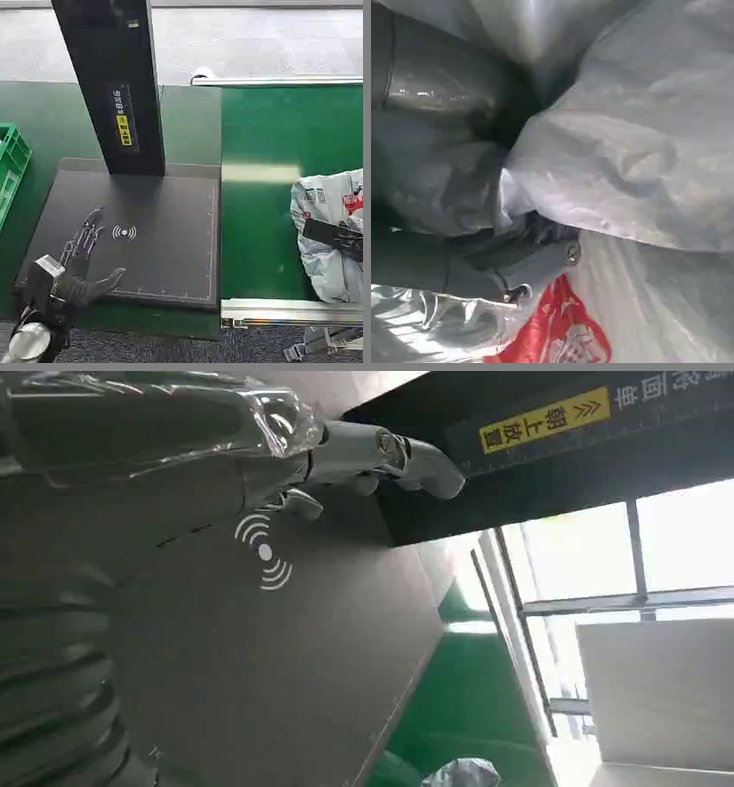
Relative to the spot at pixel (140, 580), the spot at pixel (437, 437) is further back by 13.4 cm.
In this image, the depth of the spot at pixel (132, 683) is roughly 18.6 cm.
